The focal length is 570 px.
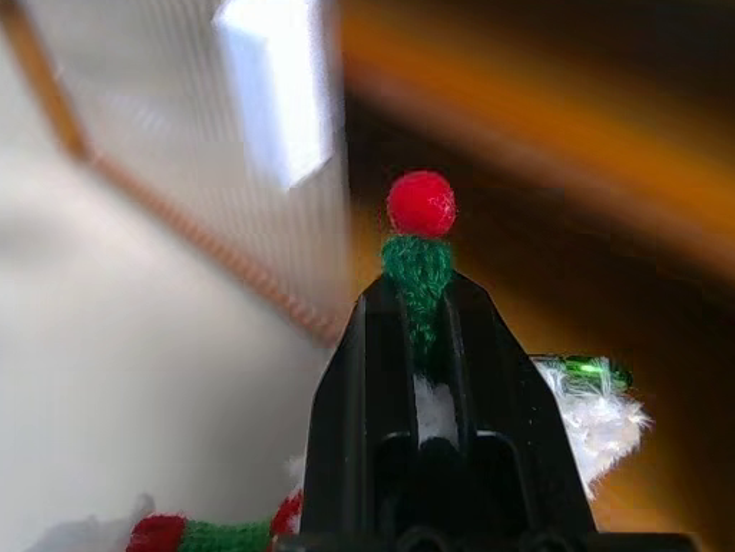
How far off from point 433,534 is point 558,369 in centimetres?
4.4

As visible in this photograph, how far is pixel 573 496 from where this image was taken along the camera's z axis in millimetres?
65

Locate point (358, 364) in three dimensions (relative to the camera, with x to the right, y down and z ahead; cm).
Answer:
(-0.1, 1.2, 8.0)

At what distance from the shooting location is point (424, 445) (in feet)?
0.244

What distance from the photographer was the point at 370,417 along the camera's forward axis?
0.072 metres

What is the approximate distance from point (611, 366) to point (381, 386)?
44mm

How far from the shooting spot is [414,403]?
0.075 metres

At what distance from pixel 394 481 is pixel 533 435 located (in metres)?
0.018

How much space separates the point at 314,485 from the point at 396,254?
4.2cm

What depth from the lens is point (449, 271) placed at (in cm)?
9.5

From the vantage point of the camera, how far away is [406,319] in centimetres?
8.7

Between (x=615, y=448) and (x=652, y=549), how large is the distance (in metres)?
0.031

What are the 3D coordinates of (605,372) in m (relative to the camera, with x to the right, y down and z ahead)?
(0.040, 0.016, 0.095)

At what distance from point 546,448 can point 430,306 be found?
30mm

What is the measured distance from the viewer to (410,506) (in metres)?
0.069

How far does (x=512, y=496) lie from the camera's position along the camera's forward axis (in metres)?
0.067

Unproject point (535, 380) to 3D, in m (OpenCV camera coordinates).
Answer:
(0.023, 0.014, 0.076)

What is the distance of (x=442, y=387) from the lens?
3.18 inches
